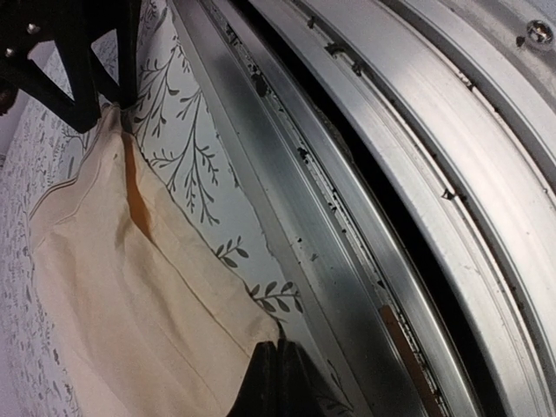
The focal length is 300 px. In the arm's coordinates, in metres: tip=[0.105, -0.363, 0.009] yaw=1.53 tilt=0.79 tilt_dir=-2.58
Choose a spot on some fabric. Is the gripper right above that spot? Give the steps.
Fabric: at (161, 327)
Going straight down, the gripper lands at: (282, 351)
Gap right in the image: about -0.063 m
Gap up in the image: about -0.001 m
Image right, in the arm's axes = (cos(yaw), sin(yaw)) = (cos(1.53), sin(1.53)) = (0.041, 0.999)
Image up, in the arm's axes = (-sin(yaw), cos(yaw)) = (-0.999, 0.041)
Move = gap right * image right + gap up * image up = -0.063 * (0.041, 0.999) + (-0.001) * (-0.999, 0.041) = (-0.002, -0.063) m
Goal = tip + move = (0.105, -0.363) + (-0.002, -0.063) = (0.103, -0.426) m
Length of the move = sqrt((-0.002)^2 + (-0.063)^2) = 0.063 m
Lined up (within 0.02 m)? 0.063 >= 0.02, so no
